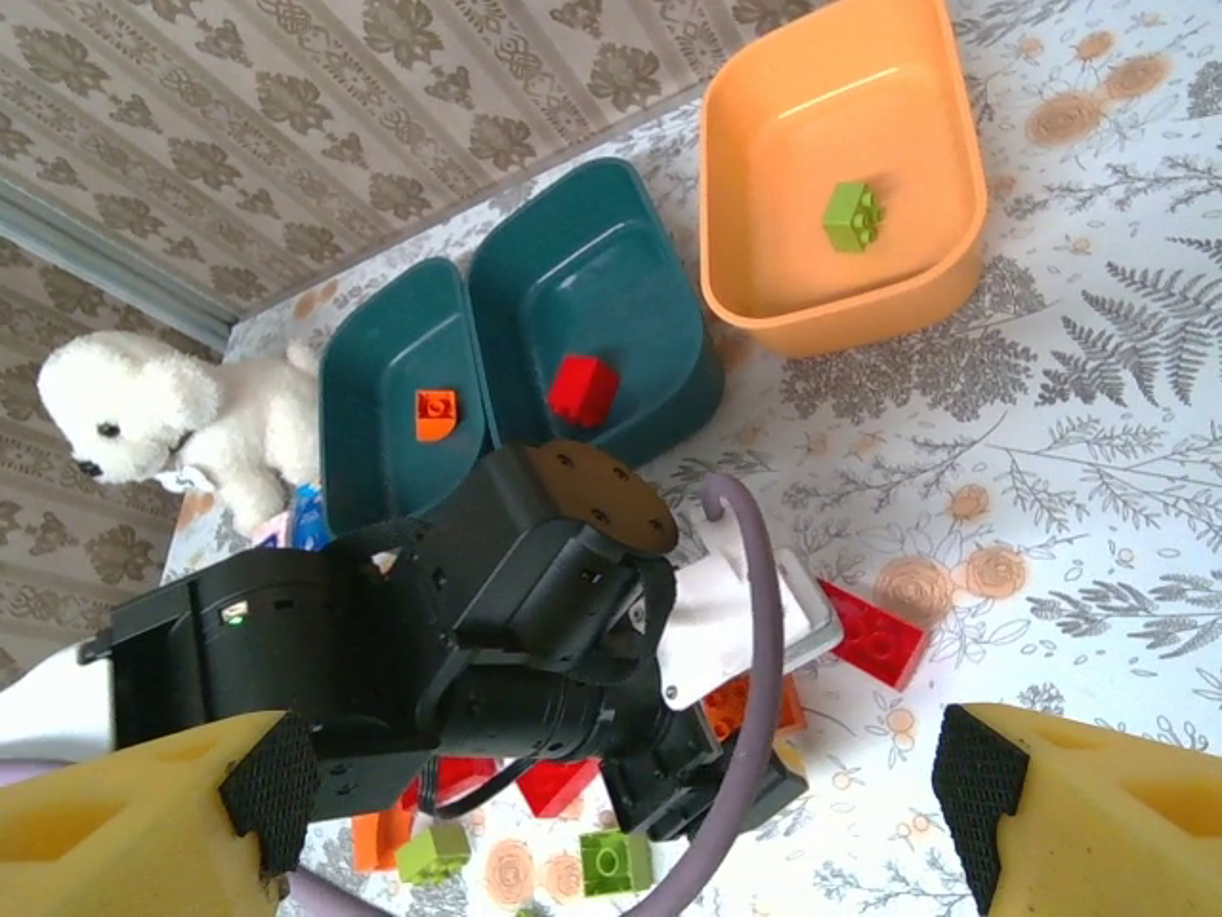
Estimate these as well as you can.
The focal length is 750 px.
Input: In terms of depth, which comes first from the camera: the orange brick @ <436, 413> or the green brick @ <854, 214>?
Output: the green brick
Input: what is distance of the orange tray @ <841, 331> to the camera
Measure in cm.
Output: 43.0 cm
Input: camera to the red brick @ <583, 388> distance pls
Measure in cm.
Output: 52.3 cm
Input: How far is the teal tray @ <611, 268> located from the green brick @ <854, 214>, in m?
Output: 0.208 m
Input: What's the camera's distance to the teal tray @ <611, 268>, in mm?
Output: 603 mm
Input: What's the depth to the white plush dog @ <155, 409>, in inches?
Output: 23.6 in
